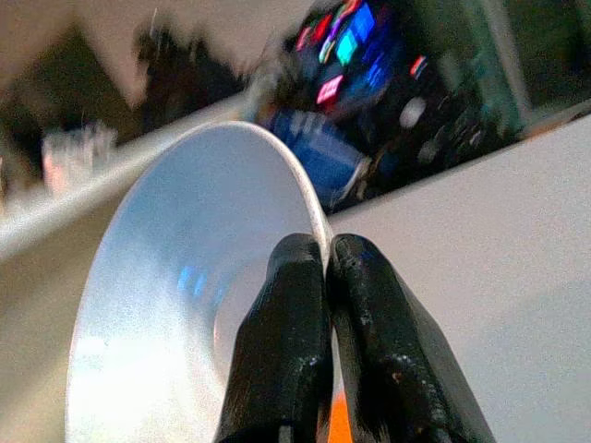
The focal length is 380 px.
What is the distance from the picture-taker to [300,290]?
0.069 meters

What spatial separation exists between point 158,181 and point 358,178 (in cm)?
73.5

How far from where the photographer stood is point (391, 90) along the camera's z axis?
994mm

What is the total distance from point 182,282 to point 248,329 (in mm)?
140

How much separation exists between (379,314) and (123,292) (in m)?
0.162

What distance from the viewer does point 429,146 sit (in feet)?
3.289

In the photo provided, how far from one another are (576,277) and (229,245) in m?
0.316

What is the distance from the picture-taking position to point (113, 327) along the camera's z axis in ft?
0.612

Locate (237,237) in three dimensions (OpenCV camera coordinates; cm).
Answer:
(-2.8, 1.0, 18.4)

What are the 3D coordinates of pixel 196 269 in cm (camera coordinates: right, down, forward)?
(-5.1, 2.7, 19.4)

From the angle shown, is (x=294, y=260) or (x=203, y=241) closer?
(x=294, y=260)

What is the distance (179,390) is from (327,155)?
29.45 inches

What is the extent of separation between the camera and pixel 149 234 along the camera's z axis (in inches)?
7.41

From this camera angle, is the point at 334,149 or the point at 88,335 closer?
the point at 88,335

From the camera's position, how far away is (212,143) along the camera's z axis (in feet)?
0.511

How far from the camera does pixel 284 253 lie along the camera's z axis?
84 millimetres

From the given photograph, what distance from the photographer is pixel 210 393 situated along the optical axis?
0.579ft

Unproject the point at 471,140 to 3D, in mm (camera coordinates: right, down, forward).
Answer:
(418, -183, 895)

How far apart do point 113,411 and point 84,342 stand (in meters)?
0.035

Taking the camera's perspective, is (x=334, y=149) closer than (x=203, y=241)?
No

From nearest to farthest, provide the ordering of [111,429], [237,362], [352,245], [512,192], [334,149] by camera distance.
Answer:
[237,362]
[352,245]
[111,429]
[512,192]
[334,149]

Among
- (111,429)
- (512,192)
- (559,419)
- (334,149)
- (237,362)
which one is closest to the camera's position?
(237,362)

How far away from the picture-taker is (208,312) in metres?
0.191
